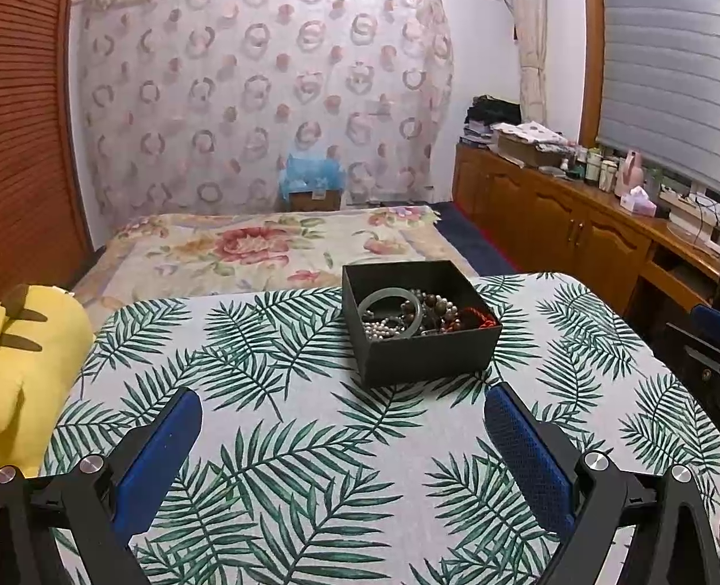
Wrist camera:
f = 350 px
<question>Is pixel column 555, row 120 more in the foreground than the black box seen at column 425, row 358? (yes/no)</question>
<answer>no</answer>
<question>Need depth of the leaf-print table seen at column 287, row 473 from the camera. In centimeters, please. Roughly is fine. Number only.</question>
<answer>23</answer>
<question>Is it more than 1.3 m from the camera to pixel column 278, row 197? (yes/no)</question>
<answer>yes</answer>
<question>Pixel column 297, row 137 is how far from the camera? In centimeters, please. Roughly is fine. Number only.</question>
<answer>197</answer>
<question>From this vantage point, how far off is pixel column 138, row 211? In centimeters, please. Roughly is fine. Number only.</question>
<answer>188</answer>
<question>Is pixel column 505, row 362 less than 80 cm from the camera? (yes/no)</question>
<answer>yes</answer>
